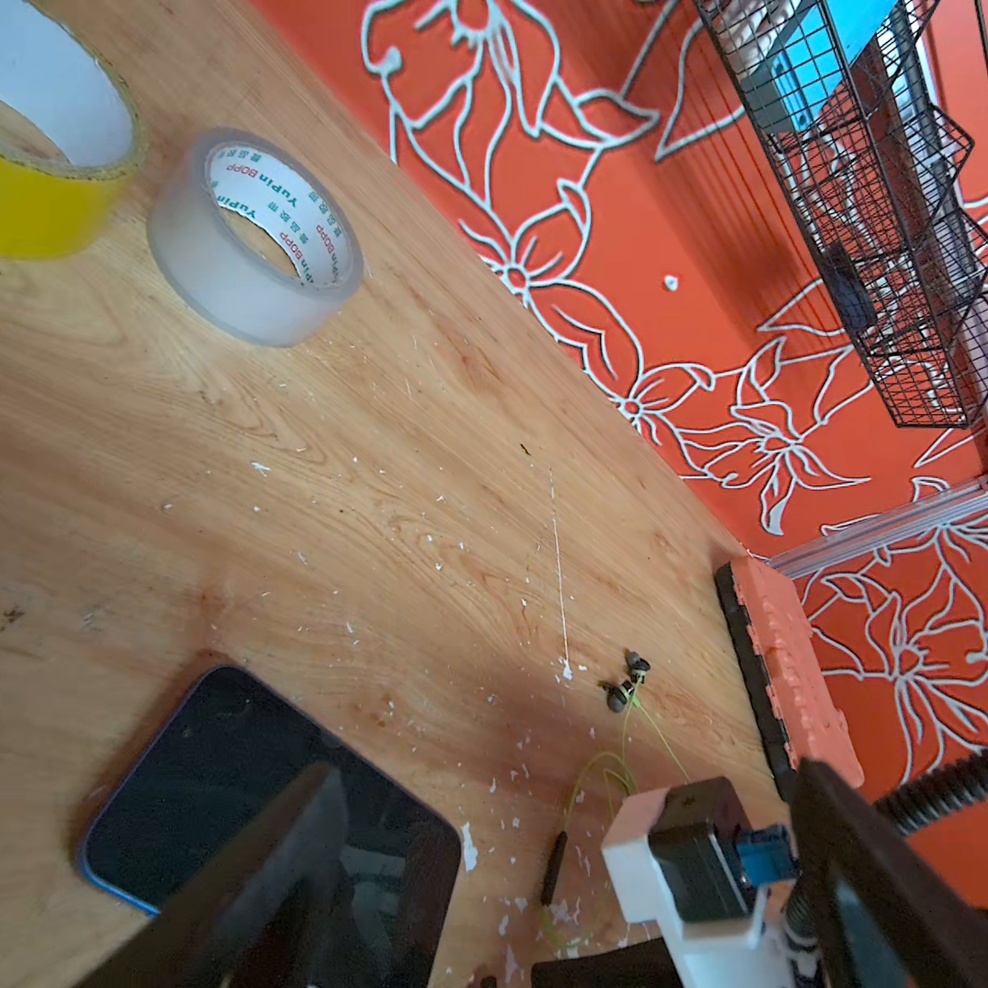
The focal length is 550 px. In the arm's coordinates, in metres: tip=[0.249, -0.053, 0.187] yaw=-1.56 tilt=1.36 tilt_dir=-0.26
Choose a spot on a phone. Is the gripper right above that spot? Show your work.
Phone: pixel (236, 743)
Spot straight below the gripper: (138, 907)
Gap right in the picture ~ 0.010 m
Gap up in the picture ~ 0.048 m
Picture right, in the arm's axes = (cos(yaw), sin(yaw)) = (cos(-1.56), sin(-1.56)) = (0.011, -1.000)
Picture up, in the arm's axes = (-sin(yaw), cos(yaw)) = (1.000, 0.011)
Move = gap right * picture right + gap up * picture up = 0.010 * (0.011, -1.000) + 0.048 * (1.000, 0.011) = (0.048, -0.009) m
Goal = tip + move = (0.249, -0.053) + (0.048, -0.009) = (0.297, -0.062) m
Distance to move = sqrt(0.048**2 + (-0.009)**2) = 0.049 m
Lined up (within 0.02 m)? 0.049 >= 0.02, so no
